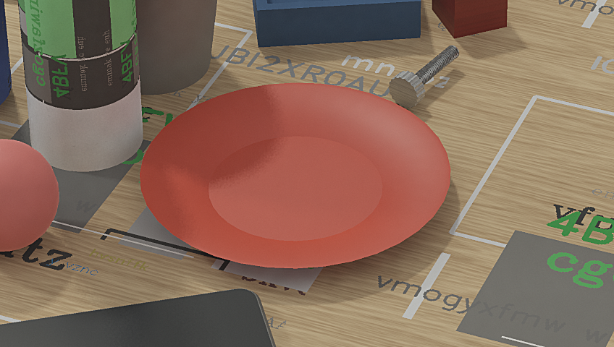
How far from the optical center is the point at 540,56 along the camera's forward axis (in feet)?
5.016

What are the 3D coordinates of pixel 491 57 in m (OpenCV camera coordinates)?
(0.103, -0.064, 1.529)

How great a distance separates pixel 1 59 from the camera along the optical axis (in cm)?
147.7

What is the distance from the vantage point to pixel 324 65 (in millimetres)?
1525

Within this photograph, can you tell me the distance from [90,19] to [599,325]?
0.299 metres

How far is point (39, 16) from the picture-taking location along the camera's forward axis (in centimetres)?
139.6

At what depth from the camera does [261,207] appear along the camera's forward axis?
1415 mm

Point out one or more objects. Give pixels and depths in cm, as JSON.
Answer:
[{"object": "bolt", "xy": [413, 83], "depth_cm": 148.1}]

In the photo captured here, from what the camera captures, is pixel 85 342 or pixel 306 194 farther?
pixel 306 194

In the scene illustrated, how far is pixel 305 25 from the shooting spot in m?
1.534

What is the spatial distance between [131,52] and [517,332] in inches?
9.99

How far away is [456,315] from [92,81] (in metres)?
0.227

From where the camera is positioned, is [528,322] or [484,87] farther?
[484,87]

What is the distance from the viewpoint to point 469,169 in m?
1.446

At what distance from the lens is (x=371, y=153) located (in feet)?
4.753

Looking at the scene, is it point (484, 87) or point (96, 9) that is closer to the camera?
point (96, 9)

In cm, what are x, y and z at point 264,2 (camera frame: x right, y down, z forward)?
(-2.4, -9.5, 153.1)

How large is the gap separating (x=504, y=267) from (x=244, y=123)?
0.174m
